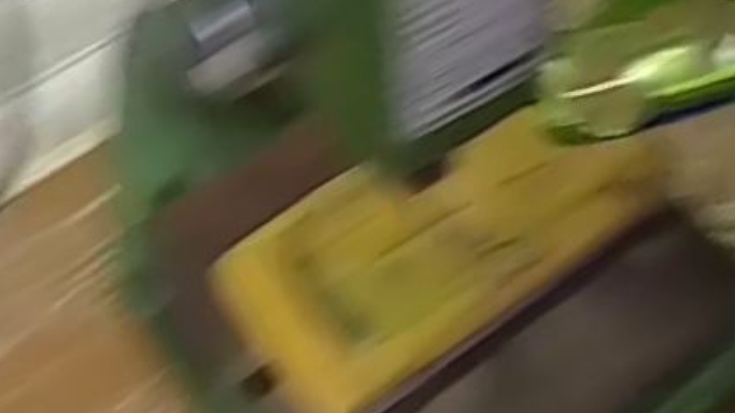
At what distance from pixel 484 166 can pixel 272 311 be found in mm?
98

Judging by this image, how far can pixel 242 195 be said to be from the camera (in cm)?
41.7

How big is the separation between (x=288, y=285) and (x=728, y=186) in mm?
234

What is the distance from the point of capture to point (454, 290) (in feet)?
1.248

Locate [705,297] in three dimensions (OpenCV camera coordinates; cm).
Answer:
(13.0, 3.5, 39.4)

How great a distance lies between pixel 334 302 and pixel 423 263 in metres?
0.037

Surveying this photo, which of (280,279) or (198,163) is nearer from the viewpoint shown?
(280,279)

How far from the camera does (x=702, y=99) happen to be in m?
0.366

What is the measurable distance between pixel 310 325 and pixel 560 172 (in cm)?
11.2

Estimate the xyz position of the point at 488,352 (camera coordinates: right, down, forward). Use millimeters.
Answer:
(46, 55, 390)

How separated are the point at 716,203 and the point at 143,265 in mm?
267

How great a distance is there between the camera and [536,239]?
383 millimetres

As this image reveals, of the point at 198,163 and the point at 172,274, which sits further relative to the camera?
the point at 198,163

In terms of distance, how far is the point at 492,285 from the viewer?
1.245 feet

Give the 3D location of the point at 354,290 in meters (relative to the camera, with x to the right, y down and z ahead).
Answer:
(-0.005, 0.031, 0.380)

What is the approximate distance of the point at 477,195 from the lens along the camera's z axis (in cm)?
39.1

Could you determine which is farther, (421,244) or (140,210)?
(140,210)

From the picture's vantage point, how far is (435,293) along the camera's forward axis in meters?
0.380

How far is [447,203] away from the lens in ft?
1.289

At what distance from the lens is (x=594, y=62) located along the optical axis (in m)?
0.393

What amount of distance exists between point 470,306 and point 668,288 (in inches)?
3.12
